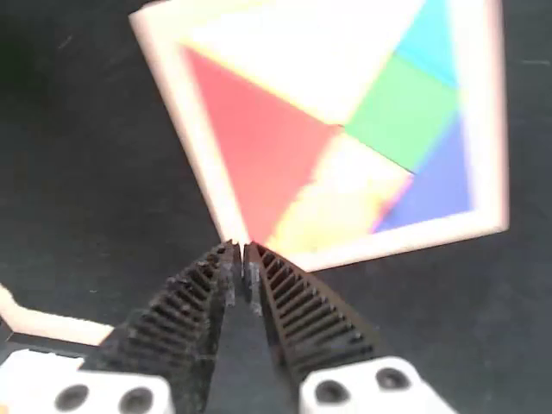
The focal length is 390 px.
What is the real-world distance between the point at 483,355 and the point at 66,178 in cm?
23.6

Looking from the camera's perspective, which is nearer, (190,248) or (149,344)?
(149,344)

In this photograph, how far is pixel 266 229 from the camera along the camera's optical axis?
0.611 ft

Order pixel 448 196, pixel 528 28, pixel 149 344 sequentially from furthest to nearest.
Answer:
pixel 448 196, pixel 528 28, pixel 149 344

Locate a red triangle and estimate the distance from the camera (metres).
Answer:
(251,165), 0.172 metres

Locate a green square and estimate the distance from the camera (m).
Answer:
(401, 107), 0.162 m

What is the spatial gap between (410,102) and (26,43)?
0.499 feet

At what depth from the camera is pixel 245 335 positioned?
213mm

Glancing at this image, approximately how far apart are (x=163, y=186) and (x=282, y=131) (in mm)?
59

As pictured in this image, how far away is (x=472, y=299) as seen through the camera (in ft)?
0.672

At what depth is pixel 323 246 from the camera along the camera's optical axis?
0.626ft

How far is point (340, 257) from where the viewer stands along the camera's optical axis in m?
0.194

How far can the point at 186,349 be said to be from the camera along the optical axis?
86 mm

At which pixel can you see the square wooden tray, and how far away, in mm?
[177, 113], 162 mm

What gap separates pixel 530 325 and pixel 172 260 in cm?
19.4

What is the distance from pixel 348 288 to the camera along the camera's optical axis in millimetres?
203

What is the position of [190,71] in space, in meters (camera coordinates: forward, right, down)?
(0.155, -0.032, -0.051)

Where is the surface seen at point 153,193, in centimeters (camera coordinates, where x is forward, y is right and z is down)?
(17.7, -5.3, -0.3)

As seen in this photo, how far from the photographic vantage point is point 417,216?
0.184 metres

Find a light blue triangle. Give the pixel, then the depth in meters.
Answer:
(431,47), 0.153 meters

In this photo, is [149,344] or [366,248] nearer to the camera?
[149,344]
